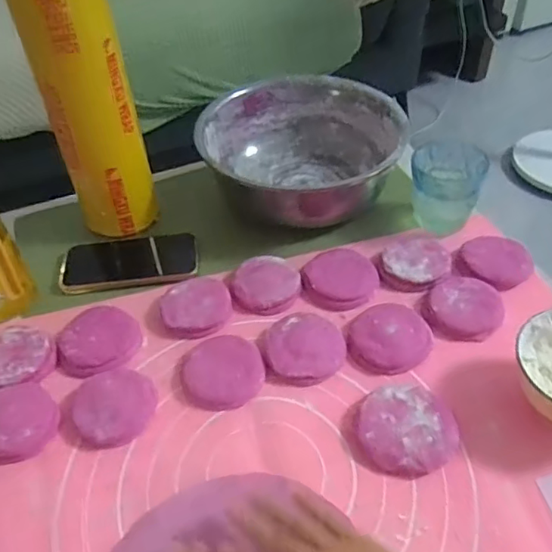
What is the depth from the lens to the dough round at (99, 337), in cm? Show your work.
Edges: (56, 341), (142, 341)
True size across the view ≈ 8.9 cm
Apparent size = 142 - 56 = 86 px
Focal length ≈ 580 px
Distance = focal length × true size / apparent size = 580 × 8.9 / 86 = 60.0 cm
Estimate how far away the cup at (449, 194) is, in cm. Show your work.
Edges: (449, 139), (448, 235)
True size across the view ≈ 11.5 cm
Apparent size = √((449 - 448)² + (235 - 139)²) = 96 px
Distance = focal length × true size / apparent size = 580 × 11.5 / 96 = 69.5 cm
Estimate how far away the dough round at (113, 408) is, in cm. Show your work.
Edges: (69, 408), (156, 408)
True size across the view ≈ 8.1 cm
Apparent size = 156 - 69 = 87 px
Distance = focal length × true size / apparent size = 580 × 8.1 / 87 = 54.0 cm
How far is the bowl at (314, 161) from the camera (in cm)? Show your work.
Edges: (193, 138), (408, 138)
True size across the view ≈ 28.4 cm
Apparent size = 408 - 193 = 215 px
Distance = focal length × true size / apparent size = 580 × 28.4 / 215 = 76.6 cm
